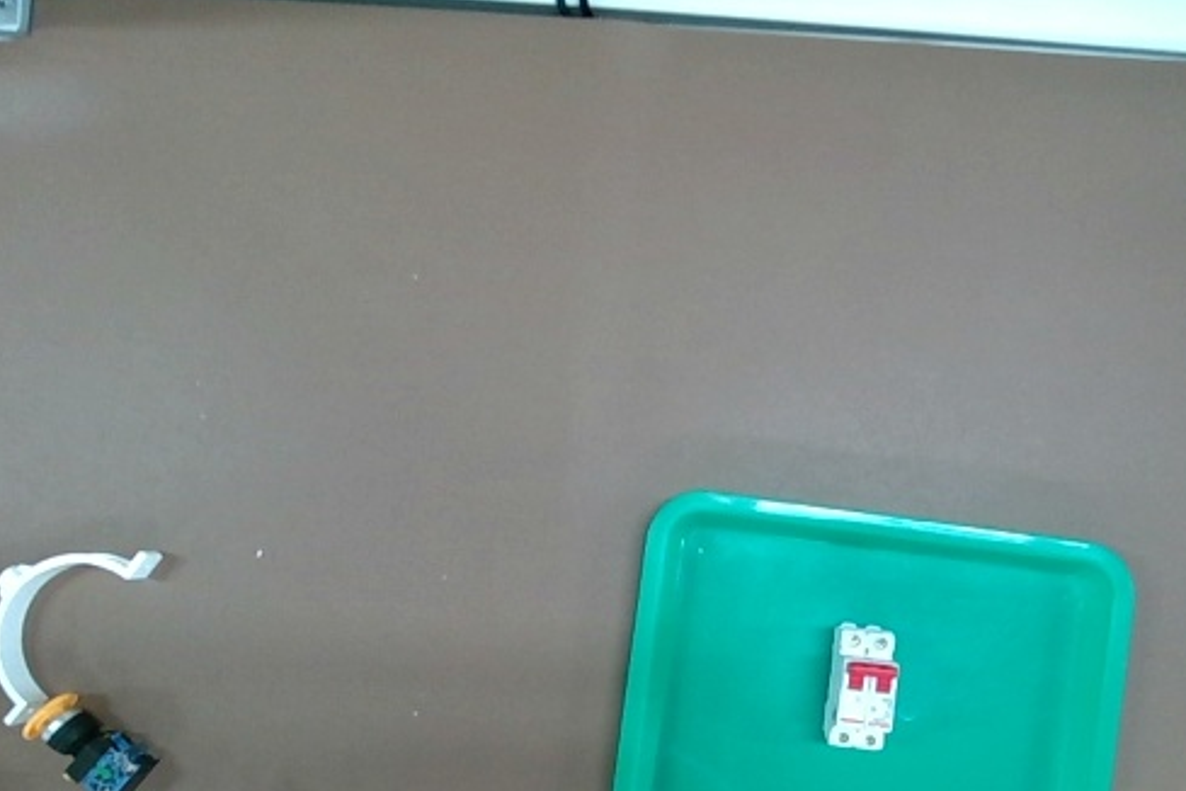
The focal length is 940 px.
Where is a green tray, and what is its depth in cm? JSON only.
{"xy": [1012, 624], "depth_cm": 65.6}
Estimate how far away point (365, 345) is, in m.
0.662
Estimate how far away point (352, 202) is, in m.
0.663
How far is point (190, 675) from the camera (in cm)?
66.0
